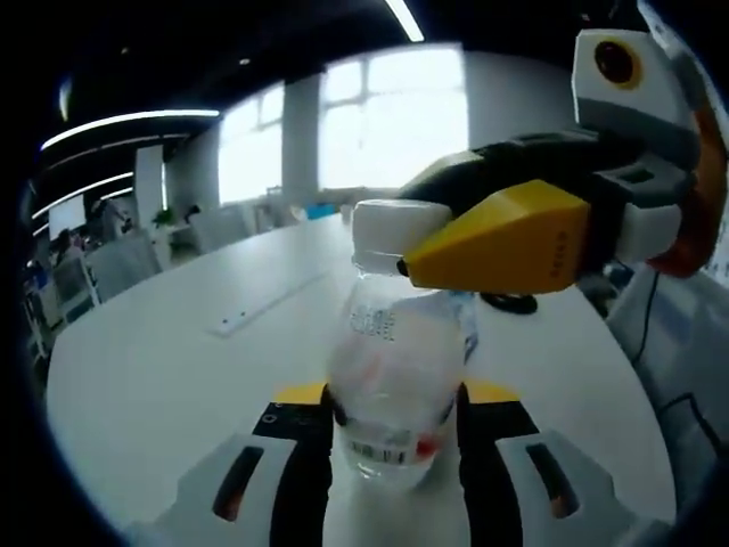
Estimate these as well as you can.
> The spot at x=488, y=334 and the spot at x=386, y=433: which is further from the camera?
spot at x=488, y=334
> what is distance between the long white strip @ x=256, y=313 and the spot at x=309, y=179
(in millimeters)
2830
> I need to know which of the white cap and the spot at x=451, y=138 is farther from the camera.
spot at x=451, y=138
